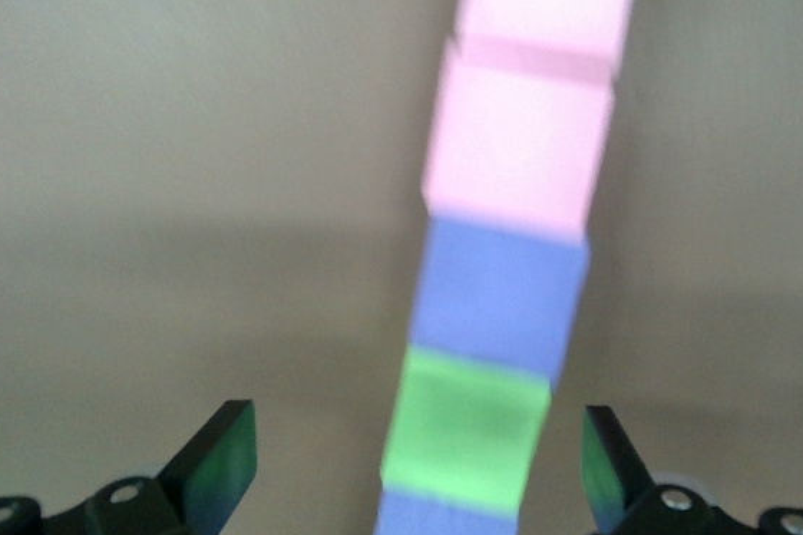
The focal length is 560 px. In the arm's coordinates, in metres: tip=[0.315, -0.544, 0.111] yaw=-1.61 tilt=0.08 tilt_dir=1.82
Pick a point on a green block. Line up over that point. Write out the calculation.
Green block: at (468, 418)
Going straight down, the gripper lands at: (439, 364)
Offset right in the picture ≈ 0.011 m
Offset up in the picture ≈ -0.024 m
Picture right, in the arm's axes = (cos(yaw), sin(yaw)) = (cos(-1.61), sin(-1.61)) = (-0.039, -0.999)
Picture up, in the arm's axes = (-sin(yaw), cos(yaw)) = (0.999, -0.039)
Move = offset right × picture right + offset up × picture up = 0.011 × (-0.039, -0.999) + (-0.024) × (0.999, -0.039) = (-0.024, -0.010) m
Goal = tip + move = (0.315, -0.544) + (-0.024, -0.010) = (0.291, -0.554) m
Distance to move = √((-0.024)² + (-0.010)²) = 0.026 m
Already lined up (within 0.02 m)? 0.026 ≥ 0.02, so no
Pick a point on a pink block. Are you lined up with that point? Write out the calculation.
Pink block: at (518, 138)
Going straight down, the gripper lands at: (439, 364)
Offset right in the picture ≈ 0.032 m
Offset up in the picture ≈ 0.087 m
Picture right, in the arm's axes = (cos(yaw), sin(yaw)) = (cos(-1.61), sin(-1.61)) = (-0.039, -0.999)
Picture up, in the arm's axes = (-sin(yaw), cos(yaw)) = (0.999, -0.039)
Move = offset right × picture right + offset up × picture up = 0.032 × (-0.039, -0.999) + 0.087 × (0.999, -0.039) = (0.086, -0.035) m
Goal = tip + move = (0.315, -0.544) + (0.086, -0.035) = (0.401, -0.579) m
Distance to move = √(0.086² + (-0.035)²) = 0.093 m
Lined up (within 0.02 m)? 0.093 ≥ 0.02, so no
